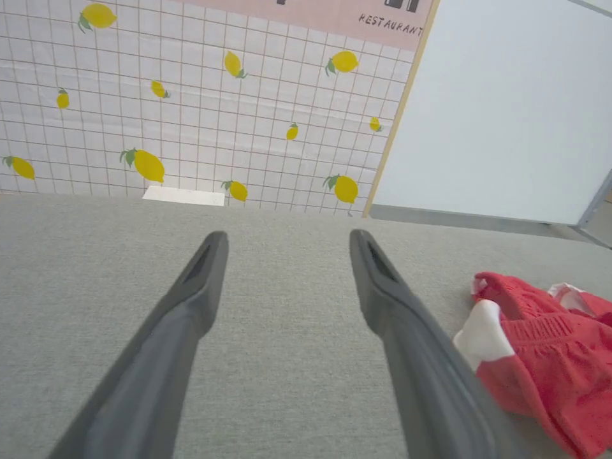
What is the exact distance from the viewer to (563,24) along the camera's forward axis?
1.026 metres

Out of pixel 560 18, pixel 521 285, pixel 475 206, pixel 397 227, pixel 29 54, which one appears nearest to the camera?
pixel 521 285

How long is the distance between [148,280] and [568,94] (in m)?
1.501

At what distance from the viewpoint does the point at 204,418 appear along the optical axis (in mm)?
190

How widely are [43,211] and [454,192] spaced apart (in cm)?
132.8

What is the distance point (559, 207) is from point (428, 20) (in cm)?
111.7

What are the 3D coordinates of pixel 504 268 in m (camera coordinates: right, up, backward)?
(0.256, -0.050, -0.431)

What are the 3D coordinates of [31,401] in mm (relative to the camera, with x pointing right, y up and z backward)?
(-166, -106, -172)

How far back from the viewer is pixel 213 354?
228mm

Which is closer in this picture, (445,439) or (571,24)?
(445,439)

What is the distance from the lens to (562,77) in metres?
1.125

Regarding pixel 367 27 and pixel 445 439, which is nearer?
pixel 445 439

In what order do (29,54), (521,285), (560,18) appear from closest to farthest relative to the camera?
(521,285) → (29,54) → (560,18)

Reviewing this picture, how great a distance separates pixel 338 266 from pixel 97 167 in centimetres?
81.8

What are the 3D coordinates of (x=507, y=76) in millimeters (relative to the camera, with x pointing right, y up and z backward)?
(677, 515, -1087)

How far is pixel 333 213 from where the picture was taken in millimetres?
1046

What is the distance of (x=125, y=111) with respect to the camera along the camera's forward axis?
76.4cm

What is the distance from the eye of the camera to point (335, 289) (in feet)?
1.048

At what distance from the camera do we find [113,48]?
2.247 ft

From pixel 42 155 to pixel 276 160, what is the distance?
654 millimetres

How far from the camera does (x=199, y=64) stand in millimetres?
745

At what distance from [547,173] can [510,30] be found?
2.035 ft

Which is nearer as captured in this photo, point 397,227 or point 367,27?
point 397,227
